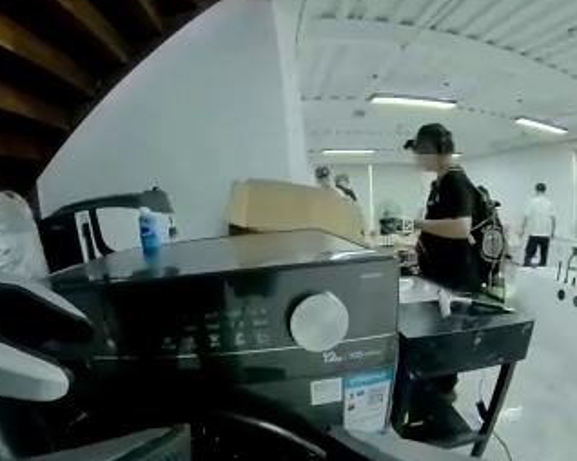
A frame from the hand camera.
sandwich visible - NO
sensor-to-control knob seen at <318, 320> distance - 0.28 m
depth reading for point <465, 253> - 1.27 m
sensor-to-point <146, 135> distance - 1.55 m
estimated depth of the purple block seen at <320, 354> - not in this picture
